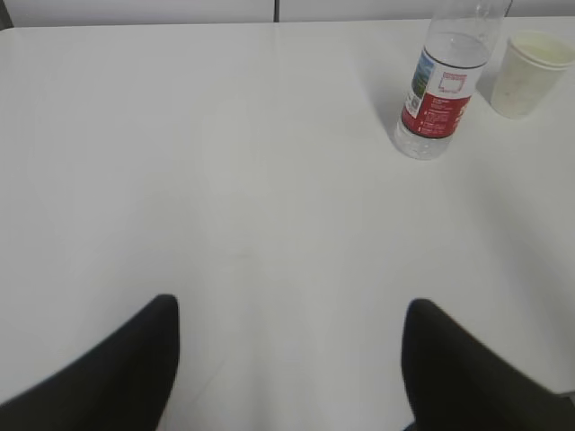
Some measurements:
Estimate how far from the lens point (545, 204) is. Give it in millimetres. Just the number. 453
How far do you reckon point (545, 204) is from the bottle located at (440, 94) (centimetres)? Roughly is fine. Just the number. 16
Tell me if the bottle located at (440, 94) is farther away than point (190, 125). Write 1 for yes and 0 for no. 0
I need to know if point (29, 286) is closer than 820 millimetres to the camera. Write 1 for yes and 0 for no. 1
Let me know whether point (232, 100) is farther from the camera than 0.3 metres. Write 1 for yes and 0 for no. 1
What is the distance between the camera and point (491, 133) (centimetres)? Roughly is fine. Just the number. 53
